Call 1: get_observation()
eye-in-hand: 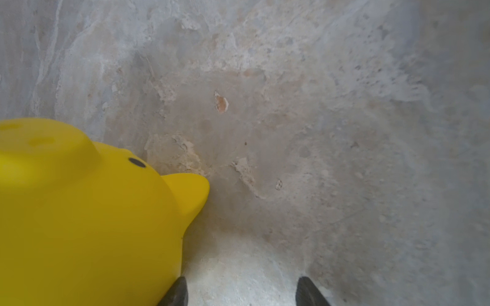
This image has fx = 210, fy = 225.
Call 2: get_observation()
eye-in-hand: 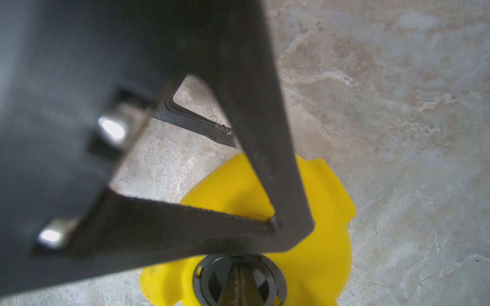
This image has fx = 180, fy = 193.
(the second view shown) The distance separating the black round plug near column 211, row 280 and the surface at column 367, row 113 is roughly 19 centimetres.
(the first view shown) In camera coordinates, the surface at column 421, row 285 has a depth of 9 centimetres.
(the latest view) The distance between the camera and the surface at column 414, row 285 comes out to 20 centimetres.
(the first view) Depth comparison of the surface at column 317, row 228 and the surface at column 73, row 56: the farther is the surface at column 73, row 56.
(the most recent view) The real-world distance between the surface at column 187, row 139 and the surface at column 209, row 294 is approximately 12 centimetres.
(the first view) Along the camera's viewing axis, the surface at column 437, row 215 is 9 centimetres out.
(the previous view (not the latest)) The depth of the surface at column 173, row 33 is 14 centimetres.
